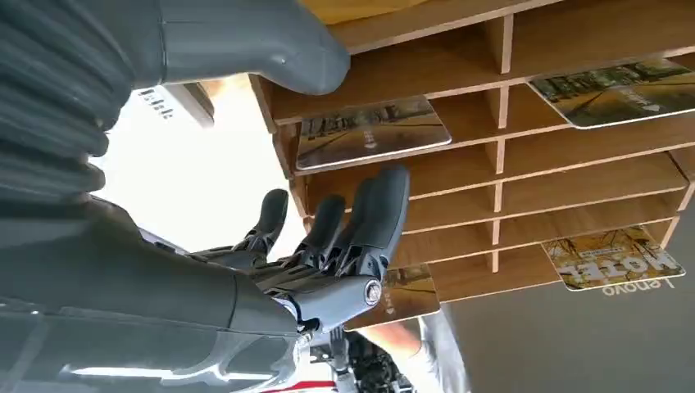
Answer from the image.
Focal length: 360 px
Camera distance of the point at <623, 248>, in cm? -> That's 18.9cm.
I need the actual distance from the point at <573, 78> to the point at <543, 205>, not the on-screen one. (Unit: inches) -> About 2.8in, straight-line.
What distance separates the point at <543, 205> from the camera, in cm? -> Close to 18.6cm.
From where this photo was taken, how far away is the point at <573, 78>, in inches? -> The camera is 5.4in from the point at <573, 78>.
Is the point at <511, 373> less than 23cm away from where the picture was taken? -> no
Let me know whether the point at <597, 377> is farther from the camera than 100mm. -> yes
